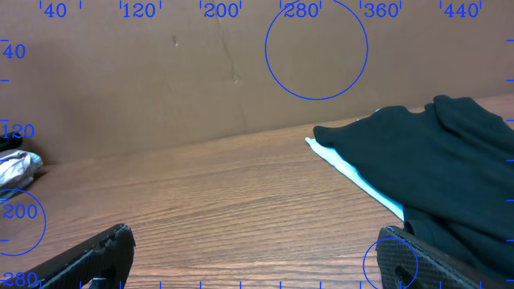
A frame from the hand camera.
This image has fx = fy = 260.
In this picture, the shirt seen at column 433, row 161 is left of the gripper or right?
Right.
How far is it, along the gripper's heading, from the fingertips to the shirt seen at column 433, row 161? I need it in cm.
25.8 cm.
